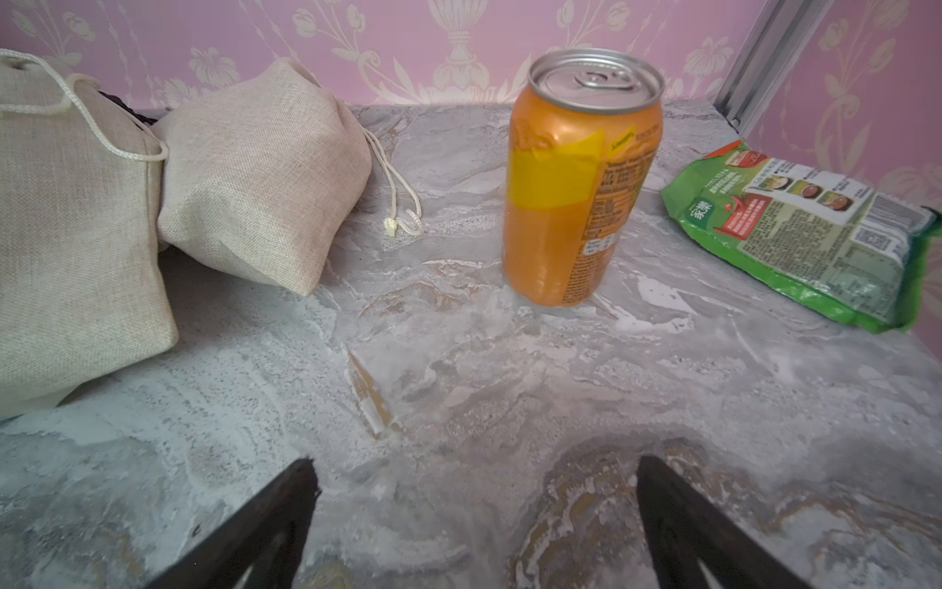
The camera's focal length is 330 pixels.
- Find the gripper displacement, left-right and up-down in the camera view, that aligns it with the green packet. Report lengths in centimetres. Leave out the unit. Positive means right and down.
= 21.8, -2.4
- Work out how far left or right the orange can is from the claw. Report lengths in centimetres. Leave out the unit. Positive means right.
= 4.1
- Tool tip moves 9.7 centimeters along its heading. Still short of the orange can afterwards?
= no
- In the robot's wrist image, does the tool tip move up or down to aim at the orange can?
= up
